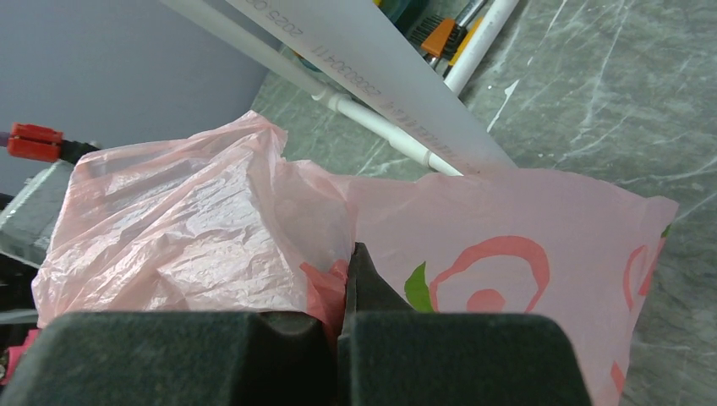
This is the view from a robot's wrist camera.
the camera and point column 211, row 117 more than 47 cm apart?
a) No b) Yes
b) Yes

distance from point column 171, row 92 to point column 211, row 117?
a) 18.4 cm b) 9.0 cm
b) 9.0 cm

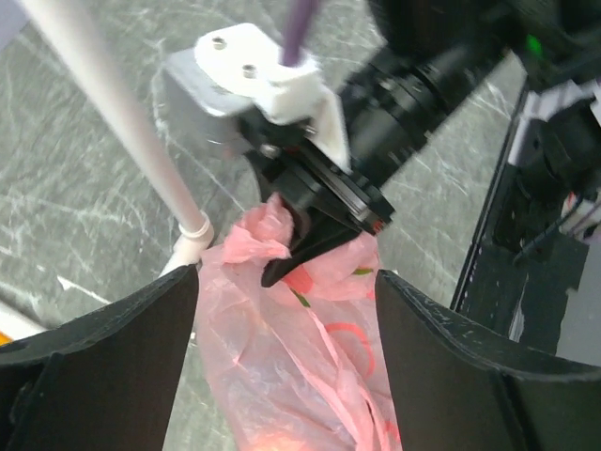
the camera and point column 575, row 232 more than 20 cm apart?
a) Yes b) No
a) Yes

distance from point column 575, row 232 to point column 577, row 147?
a) 15.2 cm b) 44.5 cm c) 8.9 cm d) 26.0 cm
a) 15.2 cm

